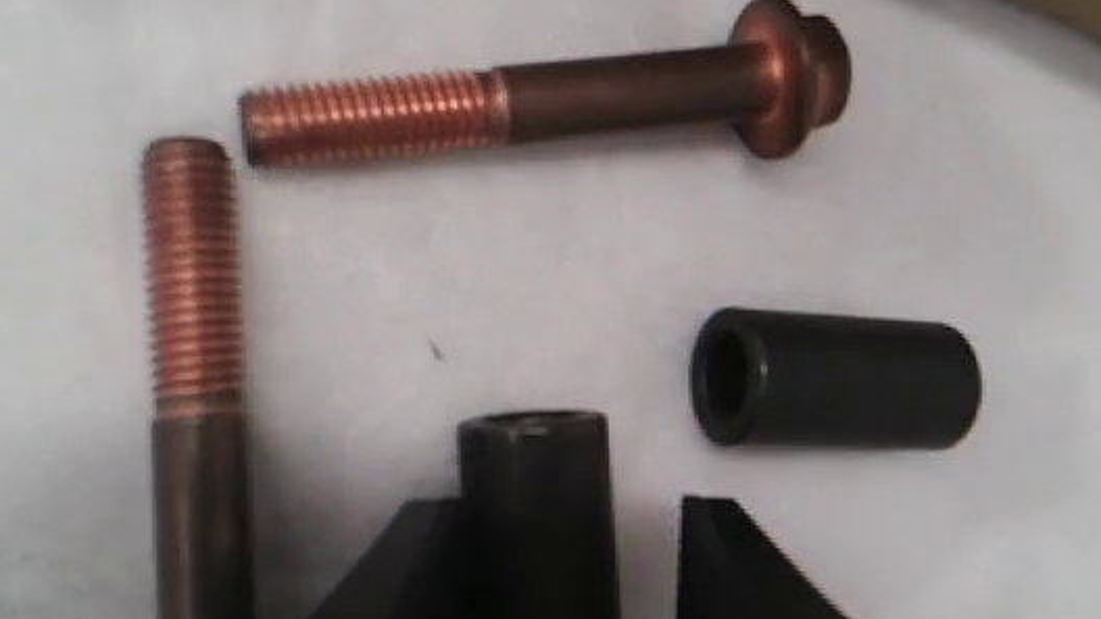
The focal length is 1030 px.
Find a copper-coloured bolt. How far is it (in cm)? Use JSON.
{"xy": [778, 82], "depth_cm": 13.5}
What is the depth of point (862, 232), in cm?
15.7
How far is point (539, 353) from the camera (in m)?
0.14
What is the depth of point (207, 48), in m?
0.12
